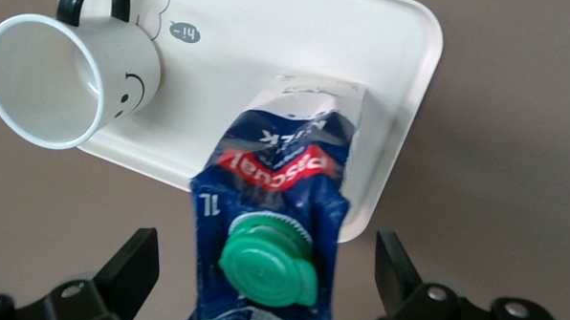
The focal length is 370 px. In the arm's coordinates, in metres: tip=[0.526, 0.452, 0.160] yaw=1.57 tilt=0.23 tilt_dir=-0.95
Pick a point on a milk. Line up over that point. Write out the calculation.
Milk: pixel (273, 180)
Where the gripper would land: (270, 240)
Offset right in the image ≈ 0.001 m
Offset up in the image ≈ 0.029 m
Image right, in the arm's axes = (cos(yaw), sin(yaw)) = (cos(1.57), sin(1.57)) = (0.001, 1.000)
Image up, in the arm's axes = (-sin(yaw), cos(yaw)) = (-1.000, 0.001)
Move = offset right · image right + offset up · image up = 0.001 · (0.001, 1.000) + 0.029 · (-1.000, 0.001) = (-0.029, 0.001) m
Goal = tip + move = (0.526, 0.452) + (-0.029, 0.001) = (0.497, 0.453) m
Distance to move = √((-0.029)² + 0.001²) = 0.029 m
Lined up to begin with (within 0.02 m)? 0.029 ≥ 0.02, so no
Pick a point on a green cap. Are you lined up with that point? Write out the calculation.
Green cap: pixel (271, 263)
Where the gripper would land: (270, 240)
Offset right in the image ≈ 0.009 m
Offset up in the image ≈ 0.017 m (measured parallel to the ground, though from here the point appears below the landing spot)
Image right, in the arm's axes = (cos(yaw), sin(yaw)) = (cos(1.57), sin(1.57)) = (0.001, 1.000)
Image up, in the arm's axes = (-sin(yaw), cos(yaw)) = (-1.000, 0.001)
Move = offset right · image right + offset up · image up = 0.009 · (0.001, 1.000) + 0.017 · (-1.000, 0.001) = (-0.017, 0.009) m
Goal = tip + move = (0.526, 0.452) + (-0.017, 0.009) = (0.509, 0.461) m
Distance to move = √((-0.017)² + 0.009²) = 0.019 m
Lined up (within 0.02 m)? 0.019 < 0.02, so yes
